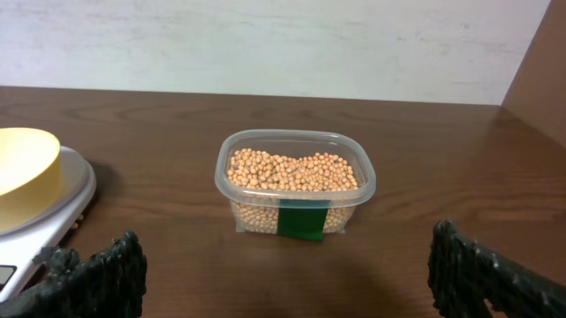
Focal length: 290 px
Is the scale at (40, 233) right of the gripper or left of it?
Left

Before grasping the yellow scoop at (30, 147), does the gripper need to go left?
Yep

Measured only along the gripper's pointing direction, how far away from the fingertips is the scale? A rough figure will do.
0.14 m

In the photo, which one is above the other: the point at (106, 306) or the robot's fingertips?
The robot's fingertips

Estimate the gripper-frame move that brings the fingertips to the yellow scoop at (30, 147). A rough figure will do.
Left by 0.25 m, down by 0.04 m, forward by 0.19 m

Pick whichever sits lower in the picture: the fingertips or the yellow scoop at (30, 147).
The fingertips

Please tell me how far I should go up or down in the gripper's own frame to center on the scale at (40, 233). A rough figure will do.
Down by 0.10 m

